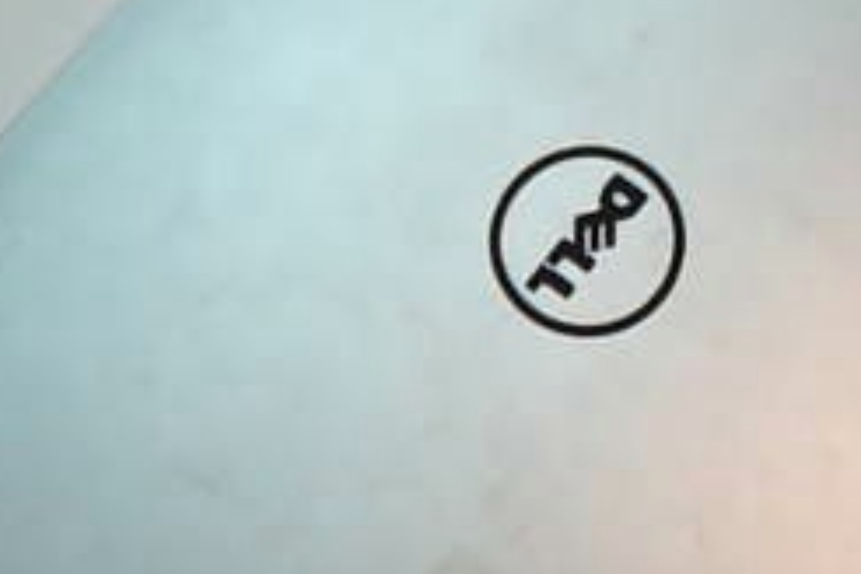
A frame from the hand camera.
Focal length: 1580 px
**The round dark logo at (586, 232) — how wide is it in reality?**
Around 1.6 inches across.

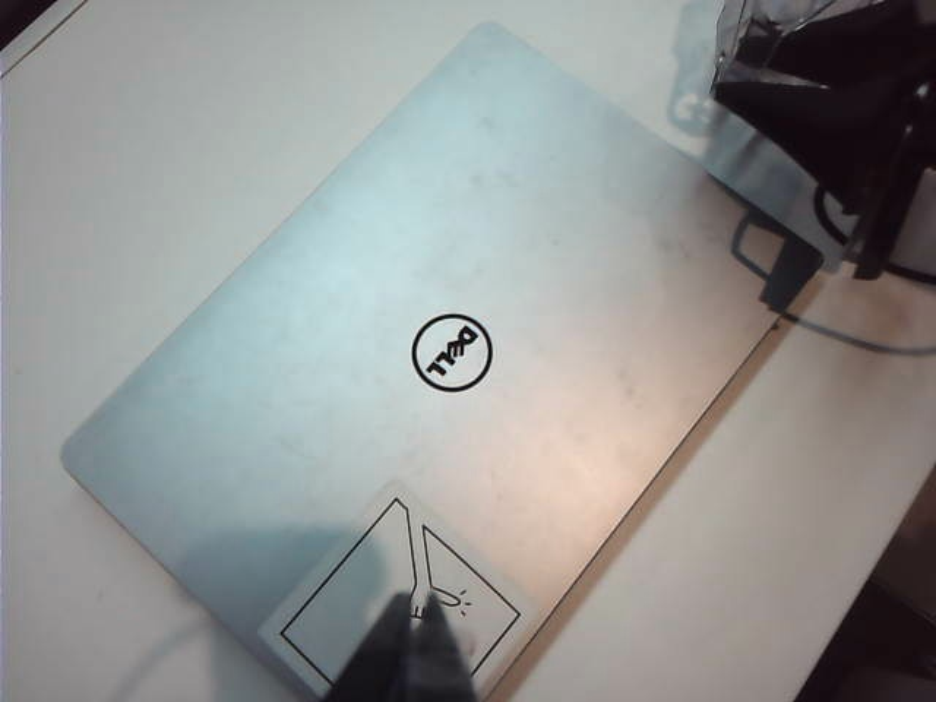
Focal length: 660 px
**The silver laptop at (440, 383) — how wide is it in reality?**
Around 8.8 inches across.

